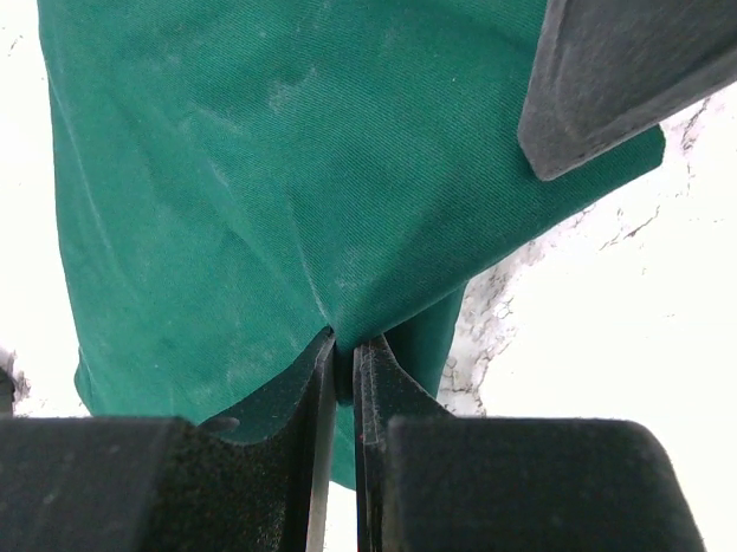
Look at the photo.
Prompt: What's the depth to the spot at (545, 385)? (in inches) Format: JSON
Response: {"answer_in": 8.6}

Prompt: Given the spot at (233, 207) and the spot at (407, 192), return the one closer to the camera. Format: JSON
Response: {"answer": "spot at (407, 192)"}

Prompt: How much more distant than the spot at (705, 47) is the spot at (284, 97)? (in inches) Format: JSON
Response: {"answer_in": 3.0}

